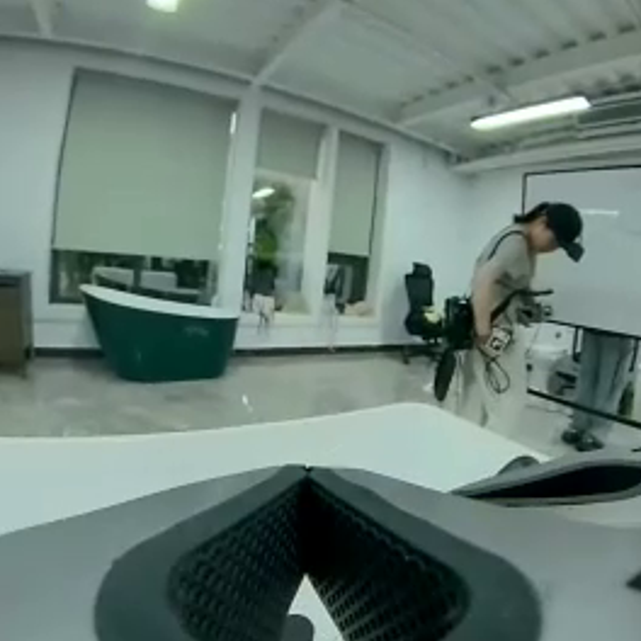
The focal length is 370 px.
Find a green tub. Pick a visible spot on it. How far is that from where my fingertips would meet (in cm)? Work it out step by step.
Where the fingertips would meet: pixel (326, 454), depth ~ 11.0 cm
Green tub: pixel (163, 328), depth ~ 254.9 cm
Forward = object depth - fingertip depth = 254.9 - 11.0 = 243.9 cm
Right of the fingertips ~ -99.9 cm
Down from the fingertips ~ 25.9 cm
Distance = sqrt(forward**2 + right**2 + down**2) = sqrt(243.9**2 + (-99.9)**2 + 25.9**2) = 264.8 cm
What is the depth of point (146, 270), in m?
3.28
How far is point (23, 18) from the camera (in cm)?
215.8
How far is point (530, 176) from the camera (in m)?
2.03
